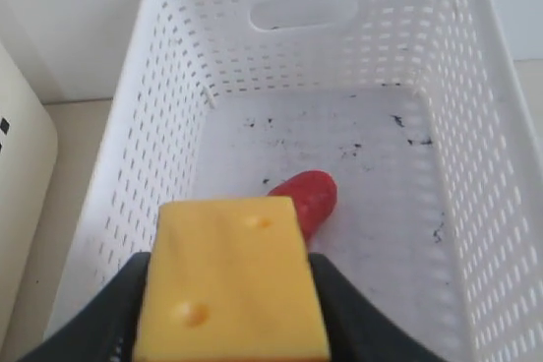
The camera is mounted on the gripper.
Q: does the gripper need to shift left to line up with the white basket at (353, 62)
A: no
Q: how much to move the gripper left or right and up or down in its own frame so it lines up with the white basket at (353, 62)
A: right by 70mm and up by 28mm
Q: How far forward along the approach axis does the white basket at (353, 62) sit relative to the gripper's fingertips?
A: 165mm
